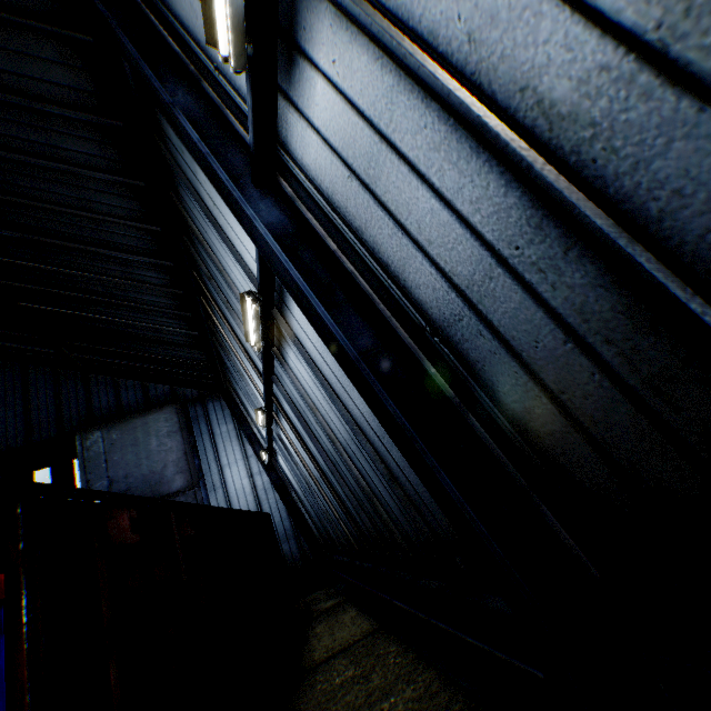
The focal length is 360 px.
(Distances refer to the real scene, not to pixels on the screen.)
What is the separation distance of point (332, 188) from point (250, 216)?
91 cm

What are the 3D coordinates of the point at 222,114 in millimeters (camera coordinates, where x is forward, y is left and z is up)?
(4180, 1561, 2828)

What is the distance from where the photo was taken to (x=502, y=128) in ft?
5.72

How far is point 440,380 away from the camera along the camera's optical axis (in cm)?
312

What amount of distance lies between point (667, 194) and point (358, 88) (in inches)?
77.7

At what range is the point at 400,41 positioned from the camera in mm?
1938

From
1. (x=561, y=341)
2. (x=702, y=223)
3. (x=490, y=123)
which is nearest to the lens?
(x=702, y=223)

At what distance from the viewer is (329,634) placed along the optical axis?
9.00 metres

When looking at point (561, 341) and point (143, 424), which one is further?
point (143, 424)

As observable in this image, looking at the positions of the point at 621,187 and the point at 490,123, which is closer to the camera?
the point at 621,187

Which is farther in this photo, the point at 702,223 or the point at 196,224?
the point at 196,224

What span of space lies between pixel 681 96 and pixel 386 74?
1.57 metres

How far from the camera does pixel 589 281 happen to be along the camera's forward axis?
177 centimetres

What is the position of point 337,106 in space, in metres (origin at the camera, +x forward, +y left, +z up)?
(2.66, 0.14, 1.86)

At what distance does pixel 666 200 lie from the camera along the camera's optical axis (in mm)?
1397

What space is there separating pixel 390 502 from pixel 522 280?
4.76 meters

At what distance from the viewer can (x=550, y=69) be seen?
1508 mm

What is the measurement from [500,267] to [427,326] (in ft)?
3.01

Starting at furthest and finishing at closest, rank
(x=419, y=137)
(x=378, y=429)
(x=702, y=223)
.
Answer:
(x=378, y=429), (x=419, y=137), (x=702, y=223)

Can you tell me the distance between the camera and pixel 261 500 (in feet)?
57.3

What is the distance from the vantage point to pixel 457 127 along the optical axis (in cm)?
196

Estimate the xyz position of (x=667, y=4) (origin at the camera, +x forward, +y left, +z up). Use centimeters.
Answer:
(118, -103, 116)

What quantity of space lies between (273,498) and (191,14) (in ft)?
57.8
